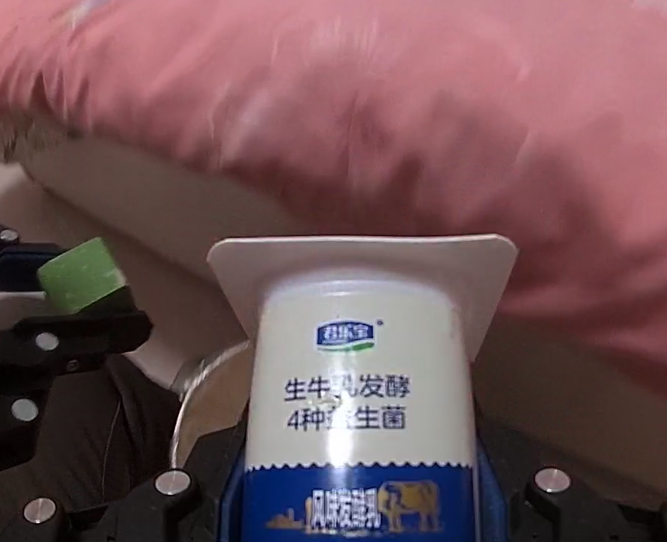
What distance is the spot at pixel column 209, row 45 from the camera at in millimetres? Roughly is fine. 230
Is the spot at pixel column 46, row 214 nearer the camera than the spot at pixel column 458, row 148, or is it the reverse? spot at pixel column 458, row 148
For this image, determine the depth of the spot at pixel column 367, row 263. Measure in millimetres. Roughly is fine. 92
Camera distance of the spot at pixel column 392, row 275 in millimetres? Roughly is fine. 92
